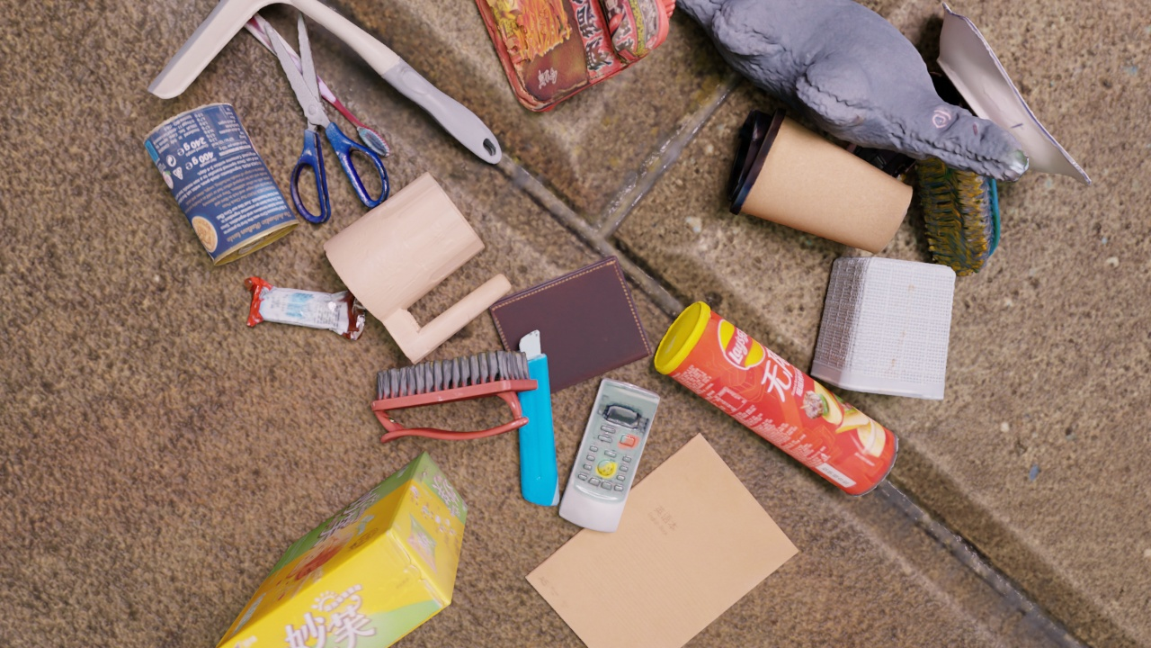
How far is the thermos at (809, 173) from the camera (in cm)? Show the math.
Opposite edges: (735, 155), (909, 206)
True span across the view ≈ 14.8 cm
Span in the image = √((909 - 735)² + (206 - 155)²) = 181 px
Focal length ≈ 830 px
Depth = focal length · true span / span in the image = 830 · 14.8 / 181 = 67.9 cm
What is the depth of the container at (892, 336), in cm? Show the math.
Opposite edges: (891, 259), (875, 393)
True span across the view ≈ 11.7 cm
Span in the image = √((891 - 875)² + (393 - 259)²) = 135 px
Depth = focal length · true span / span in the image = 830 · 11.7 / 135 = 71.9 cm
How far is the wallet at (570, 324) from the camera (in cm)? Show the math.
Opposite edges: (504, 348), (632, 298)
True span across the view ≈ 12.1 cm
Span in the image = √((632 - 504)² + (348 - 298)²) = 137 px
Depth = focal length · true span / span in the image = 830 · 12.1 / 137 = 73.3 cm
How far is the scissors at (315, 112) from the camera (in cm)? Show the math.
Opposite edges: (267, 21), (315, 224)
True span across the view ≈ 17.2 cm
Span in the image = √((315 - 267)² + (224 - 21)²) = 209 px
Depth = focal length · true span / span in the image = 830 · 17.2 / 209 = 68.3 cm
